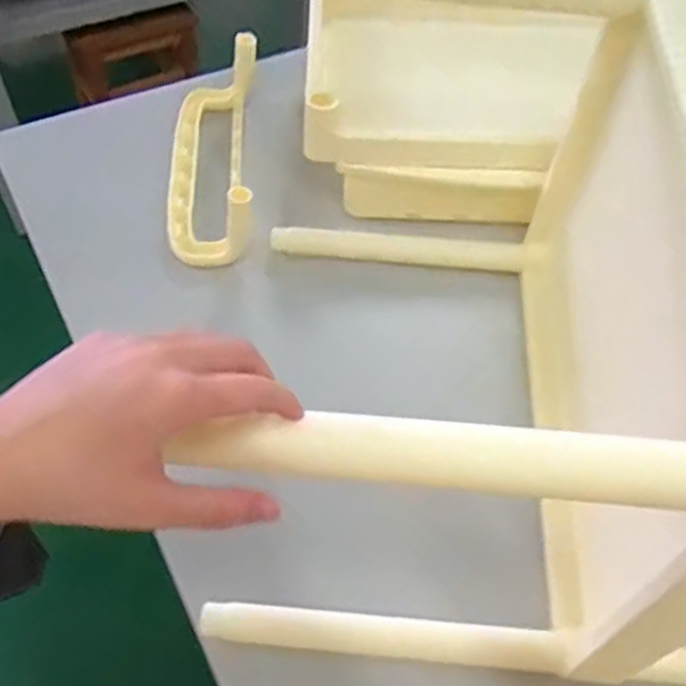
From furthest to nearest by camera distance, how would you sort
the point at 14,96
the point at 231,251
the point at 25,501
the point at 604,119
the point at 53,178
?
the point at 14,96 → the point at 53,178 → the point at 231,251 → the point at 604,119 → the point at 25,501

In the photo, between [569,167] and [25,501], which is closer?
[25,501]

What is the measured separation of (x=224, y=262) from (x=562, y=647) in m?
0.54

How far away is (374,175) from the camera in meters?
0.84

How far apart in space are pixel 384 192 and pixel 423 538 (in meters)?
0.42

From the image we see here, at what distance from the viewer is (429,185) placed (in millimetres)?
865

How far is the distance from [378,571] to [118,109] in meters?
0.75

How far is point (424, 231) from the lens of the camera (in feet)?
2.90

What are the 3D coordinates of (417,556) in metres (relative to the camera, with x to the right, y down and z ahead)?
(0.067, 0.192, 0.630)

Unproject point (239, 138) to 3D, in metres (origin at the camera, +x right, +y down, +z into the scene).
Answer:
(-0.135, -0.264, 0.933)

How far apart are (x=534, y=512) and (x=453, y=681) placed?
0.540 ft

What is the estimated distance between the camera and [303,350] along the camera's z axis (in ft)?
2.83

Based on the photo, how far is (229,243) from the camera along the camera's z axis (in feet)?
2.73

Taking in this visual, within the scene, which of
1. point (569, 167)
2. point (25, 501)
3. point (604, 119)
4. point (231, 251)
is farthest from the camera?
point (231, 251)

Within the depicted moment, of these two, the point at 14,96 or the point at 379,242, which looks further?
the point at 14,96

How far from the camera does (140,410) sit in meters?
0.26

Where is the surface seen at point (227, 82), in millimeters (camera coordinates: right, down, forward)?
(-162, -365, 1016)

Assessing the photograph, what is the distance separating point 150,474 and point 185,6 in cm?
187.5

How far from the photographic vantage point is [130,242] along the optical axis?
3.591ft

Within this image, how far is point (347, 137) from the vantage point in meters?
0.80

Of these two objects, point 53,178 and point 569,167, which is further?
point 53,178

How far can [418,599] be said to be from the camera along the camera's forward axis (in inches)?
24.56

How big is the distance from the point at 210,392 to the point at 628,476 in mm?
197
